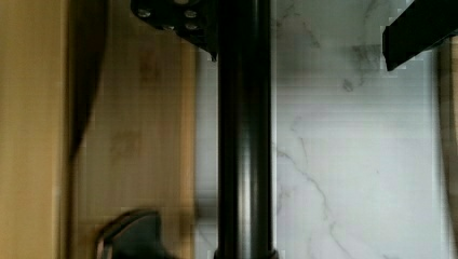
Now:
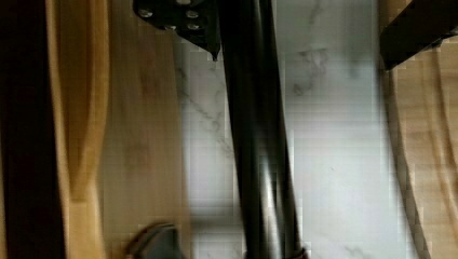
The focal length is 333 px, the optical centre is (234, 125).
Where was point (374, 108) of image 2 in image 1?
[428, 111]
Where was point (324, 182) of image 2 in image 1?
[367, 185]
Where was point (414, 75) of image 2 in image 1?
out of view
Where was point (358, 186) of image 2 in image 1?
[403, 191]
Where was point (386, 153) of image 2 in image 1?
[436, 160]
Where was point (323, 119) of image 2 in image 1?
[372, 118]
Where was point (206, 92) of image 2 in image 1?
hidden
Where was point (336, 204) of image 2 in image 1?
[378, 208]
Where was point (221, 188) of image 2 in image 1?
hidden
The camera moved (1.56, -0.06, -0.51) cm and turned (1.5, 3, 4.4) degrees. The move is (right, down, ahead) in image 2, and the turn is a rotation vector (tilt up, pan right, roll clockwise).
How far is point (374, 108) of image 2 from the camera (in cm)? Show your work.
Same point in image 1: (428, 111)
Lens distortion: small
Corrected for the turn = (428, 111) rotated by (-1.5, -3, -4.4) degrees = (404, 106)
Disparity in x = 404 - 374 = 30 px
Pixels from centre = 404 - 234 = 170 px
Depth = (focal length × move right - pixels from centre × move ahead) / disparity = (333 × 1.56 - 170 × (-0.51)) / 30 = (519.48 - (-86.7)) / 30 = 606.18 / 30 = 20.2 cm
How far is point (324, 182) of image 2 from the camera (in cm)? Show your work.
Same point in image 1: (367, 185)
Lens distortion: small
Corrected for the turn = (367, 185) rotated by (-1.5, -3, -4.4) degrees = (352, 183)
Disparity in x = 352 - 324 = 28 px
Pixels from centre = 352 - 234 = 118 px
Depth = (focal length × move right - pixels from centre × move ahead) / disparity = (333 × 1.56 - 118 × (-0.51)) / 28 = (519.48 - (-60.18)) / 28 = 579.66 / 28 = 20.7 cm
